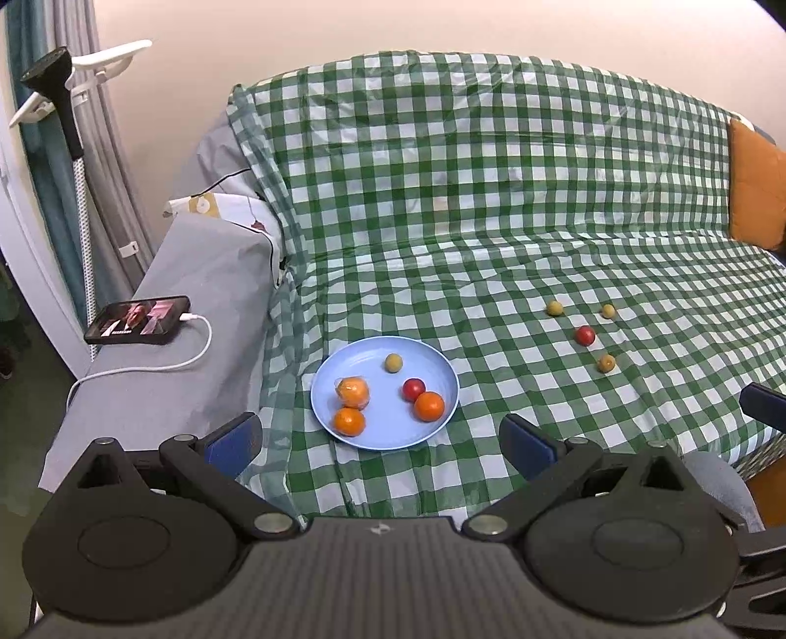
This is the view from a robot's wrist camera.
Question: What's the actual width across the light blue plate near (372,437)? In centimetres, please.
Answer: 19.5 centimetres

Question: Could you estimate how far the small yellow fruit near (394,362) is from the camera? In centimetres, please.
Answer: 51.1 centimetres

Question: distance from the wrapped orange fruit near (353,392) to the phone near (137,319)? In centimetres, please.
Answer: 28.3 centimetres

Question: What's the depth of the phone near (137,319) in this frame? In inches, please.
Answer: 14.8 inches

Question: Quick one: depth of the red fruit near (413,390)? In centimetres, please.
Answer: 46.5 centimetres

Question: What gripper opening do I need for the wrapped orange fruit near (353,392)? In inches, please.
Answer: 1.5 inches

